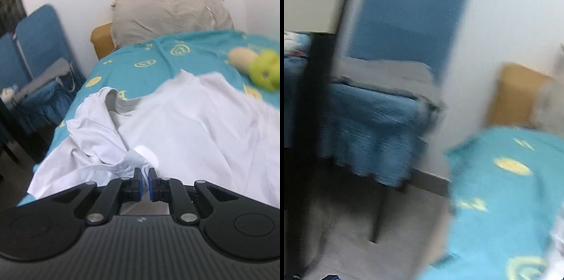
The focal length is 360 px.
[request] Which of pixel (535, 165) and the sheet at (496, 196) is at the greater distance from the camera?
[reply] pixel (535, 165)
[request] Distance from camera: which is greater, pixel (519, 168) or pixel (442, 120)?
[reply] pixel (442, 120)
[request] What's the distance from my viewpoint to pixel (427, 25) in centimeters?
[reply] about 123.6 cm
